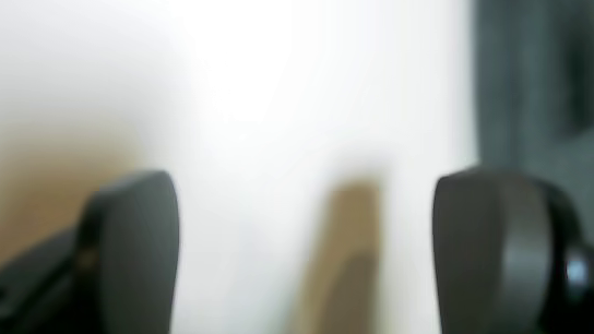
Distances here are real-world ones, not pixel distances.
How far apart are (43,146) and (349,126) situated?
7.9 cm

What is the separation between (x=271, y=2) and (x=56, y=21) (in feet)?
0.17

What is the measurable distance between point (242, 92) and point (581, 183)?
10.4cm

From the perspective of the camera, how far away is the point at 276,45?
0.16 metres

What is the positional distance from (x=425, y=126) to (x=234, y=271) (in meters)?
0.07

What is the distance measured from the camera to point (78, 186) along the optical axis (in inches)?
6.17

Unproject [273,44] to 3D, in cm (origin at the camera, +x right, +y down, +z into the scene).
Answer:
(-0.6, -3.1, 15.8)

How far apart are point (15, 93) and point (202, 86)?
4.5 cm

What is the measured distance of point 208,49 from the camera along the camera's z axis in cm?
15.6

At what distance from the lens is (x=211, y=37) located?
0.15 meters

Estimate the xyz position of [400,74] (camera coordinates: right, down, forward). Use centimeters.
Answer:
(2.8, -2.4, 16.4)

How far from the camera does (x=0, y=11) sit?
144 millimetres

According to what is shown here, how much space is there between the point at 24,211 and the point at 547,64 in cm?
14.7

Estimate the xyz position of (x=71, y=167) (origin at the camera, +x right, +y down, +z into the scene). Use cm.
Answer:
(-5.8, 0.1, 15.6)

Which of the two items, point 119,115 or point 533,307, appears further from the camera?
point 119,115

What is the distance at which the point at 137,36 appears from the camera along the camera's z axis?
0.15 metres

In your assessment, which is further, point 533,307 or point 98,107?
point 98,107

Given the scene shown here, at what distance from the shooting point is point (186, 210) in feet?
0.53

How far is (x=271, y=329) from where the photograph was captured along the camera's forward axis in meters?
0.17

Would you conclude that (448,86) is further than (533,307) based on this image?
Yes

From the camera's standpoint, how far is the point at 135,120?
15.6cm
